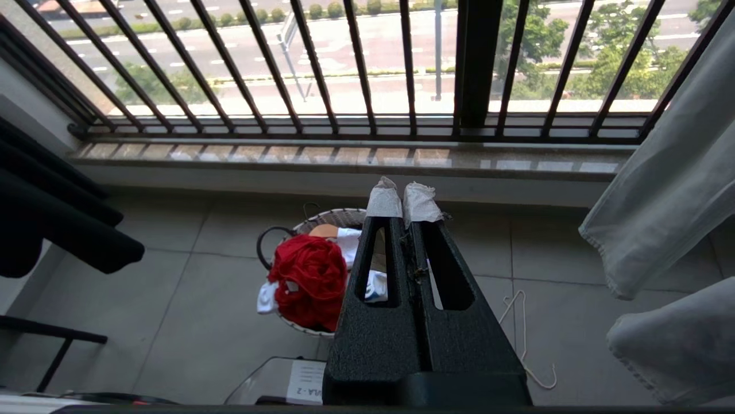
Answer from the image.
Question: Tell me the distance from the viewpoint to the spot at (x=465, y=241). Measure in centimetres. Roughly is fine. Digits only.
Answer: 127

Question: Tell me the distance from the viewpoint to the spot at (x=517, y=340). Measure in centimetres. Roughly is fine. Digits only.
Answer: 109

Question: Tell me the distance from the viewpoint to the spot at (x=314, y=388). Measure in centimetres. Roughly is fine. Digits only.
Answer: 89

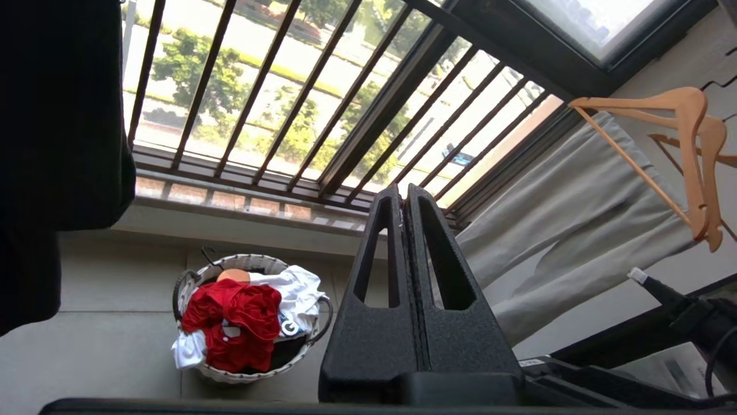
Question: Tell me the distance from the viewpoint to the spot at (x=512, y=329). Measure in centimetres. Roughly is fine. Digits only.
Answer: 103

Question: Tell me the distance from the viewpoint to the spot at (x=684, y=324). Measure in centimetres. Roughly is fine. Digits only.
Answer: 49

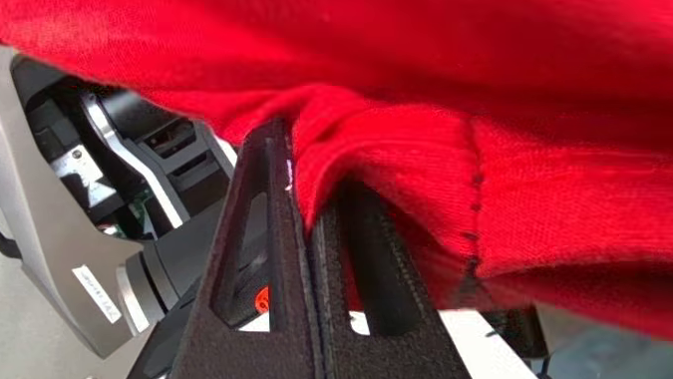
Question: Tell me the distance from the viewpoint to the spot at (x=37, y=74). Measure in centimetres. Roughly is fine. Digits only.
Answer: 77

Question: Tell me the distance from the viewpoint to the spot at (x=46, y=79). Measure in centimetres. Roughly is fine. Digits only.
Answer: 79

